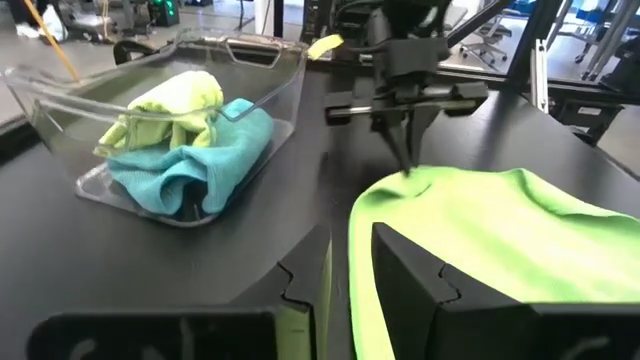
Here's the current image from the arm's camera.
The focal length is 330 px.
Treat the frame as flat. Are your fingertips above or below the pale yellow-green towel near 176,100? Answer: below
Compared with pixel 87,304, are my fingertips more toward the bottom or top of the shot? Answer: top
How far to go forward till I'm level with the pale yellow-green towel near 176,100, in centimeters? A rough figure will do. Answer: 22 cm
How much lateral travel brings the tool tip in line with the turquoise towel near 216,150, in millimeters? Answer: 108 mm left
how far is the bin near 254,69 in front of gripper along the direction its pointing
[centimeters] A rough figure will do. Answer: 37 cm
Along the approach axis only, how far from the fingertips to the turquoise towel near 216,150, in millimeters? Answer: 193 mm
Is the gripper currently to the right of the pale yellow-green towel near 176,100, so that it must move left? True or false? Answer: true
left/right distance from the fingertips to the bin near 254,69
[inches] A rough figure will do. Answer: 4 in left
